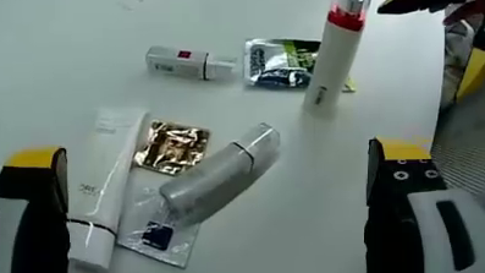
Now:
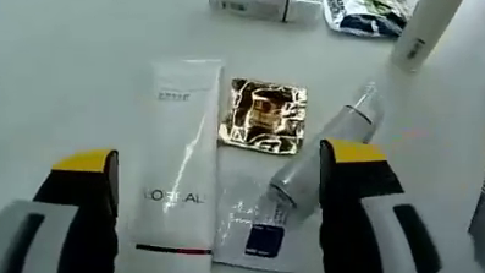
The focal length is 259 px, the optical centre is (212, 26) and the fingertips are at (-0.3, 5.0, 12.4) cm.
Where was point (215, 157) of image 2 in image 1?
[128, 173]
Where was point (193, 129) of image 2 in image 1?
[115, 153]
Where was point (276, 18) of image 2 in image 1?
[199, 77]
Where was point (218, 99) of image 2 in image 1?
[137, 134]
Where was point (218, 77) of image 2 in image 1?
[140, 119]
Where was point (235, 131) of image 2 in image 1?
[147, 158]
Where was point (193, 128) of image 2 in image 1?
[116, 153]
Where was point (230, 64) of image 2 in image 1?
[154, 111]
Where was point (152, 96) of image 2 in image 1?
[93, 130]
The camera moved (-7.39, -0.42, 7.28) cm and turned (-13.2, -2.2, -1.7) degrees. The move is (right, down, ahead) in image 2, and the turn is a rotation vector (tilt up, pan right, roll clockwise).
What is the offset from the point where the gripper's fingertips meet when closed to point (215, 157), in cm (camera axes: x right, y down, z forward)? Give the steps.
Match in image 1: (128, 173)
Lens distortion: too large to triangulate
Depth by eye ≈ 15.4 cm
Right of the camera ≈ 0.2 cm
Down from the camera ≈ 8.6 cm
Offset = (right, down, depth) - fingertips = (0.2, 8.6, 15.4) - (-0.3, 5.0, 12.4) = (0.5, 3.6, 3.0) cm
Would closing now pinch that exact spot? no
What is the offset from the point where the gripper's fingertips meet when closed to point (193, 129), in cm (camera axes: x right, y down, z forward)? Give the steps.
Match in image 1: (115, 153)
Lens distortion: too large to triangulate
Depth by eye ≈ 16.1 cm
Right of the camera ≈ -1.2 cm
Down from the camera ≈ 6.8 cm
Offset = (right, down, depth) - fingertips = (-1.2, 6.8, 16.1) - (-0.3, 5.0, 12.4) = (-0.9, 1.8, 3.7) cm
Would closing now pinch that exact spot? no
